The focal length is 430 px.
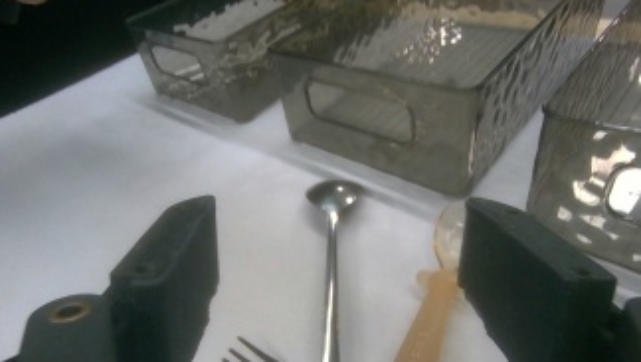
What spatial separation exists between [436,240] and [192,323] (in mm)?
187

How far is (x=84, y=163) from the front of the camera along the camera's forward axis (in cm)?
37.1

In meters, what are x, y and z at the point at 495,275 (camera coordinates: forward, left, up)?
(0.086, -0.035, -0.019)

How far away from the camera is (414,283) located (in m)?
0.229

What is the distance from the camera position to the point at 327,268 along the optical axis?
0.230m

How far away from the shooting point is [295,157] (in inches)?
13.06

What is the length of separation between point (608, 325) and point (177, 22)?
47.5cm

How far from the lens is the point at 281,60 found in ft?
0.977

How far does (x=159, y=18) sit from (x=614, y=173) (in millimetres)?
415

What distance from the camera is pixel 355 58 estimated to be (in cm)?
38.6

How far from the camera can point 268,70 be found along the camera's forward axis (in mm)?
379

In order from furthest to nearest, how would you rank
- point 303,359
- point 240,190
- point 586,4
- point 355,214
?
point 586,4 → point 240,190 → point 355,214 → point 303,359

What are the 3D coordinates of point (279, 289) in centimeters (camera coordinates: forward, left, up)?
(23.7, 2.3, -6.1)

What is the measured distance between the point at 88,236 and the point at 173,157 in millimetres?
95

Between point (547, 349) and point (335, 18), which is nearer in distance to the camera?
point (547, 349)

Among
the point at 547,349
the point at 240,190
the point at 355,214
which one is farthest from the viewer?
the point at 240,190

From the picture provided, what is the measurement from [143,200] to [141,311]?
27.4 centimetres

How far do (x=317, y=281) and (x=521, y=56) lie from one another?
17.5cm

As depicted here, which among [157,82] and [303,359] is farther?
[157,82]

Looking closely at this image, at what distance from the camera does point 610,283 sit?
0.066 meters

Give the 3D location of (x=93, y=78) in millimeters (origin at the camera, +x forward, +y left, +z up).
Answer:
(519, 279, 127)

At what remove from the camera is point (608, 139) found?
0.608 ft

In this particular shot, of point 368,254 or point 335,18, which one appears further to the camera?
point 335,18
